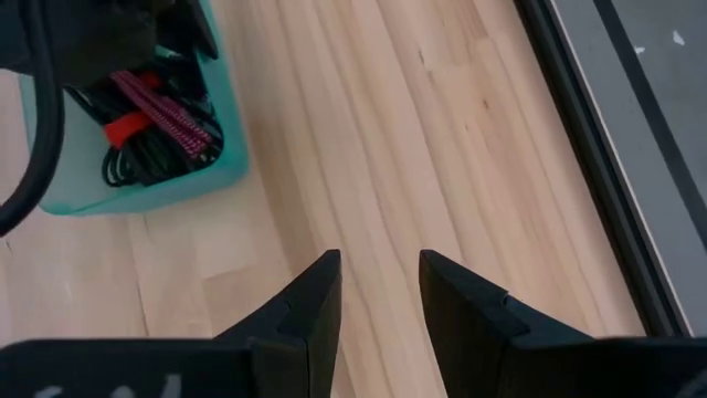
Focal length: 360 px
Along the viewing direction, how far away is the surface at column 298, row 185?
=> 29.9 centimetres
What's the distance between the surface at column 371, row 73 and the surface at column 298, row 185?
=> 12.1 centimetres
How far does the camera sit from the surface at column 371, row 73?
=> 32.2 centimetres
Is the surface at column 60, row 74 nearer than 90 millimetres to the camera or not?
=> no
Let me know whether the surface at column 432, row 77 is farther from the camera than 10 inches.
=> yes
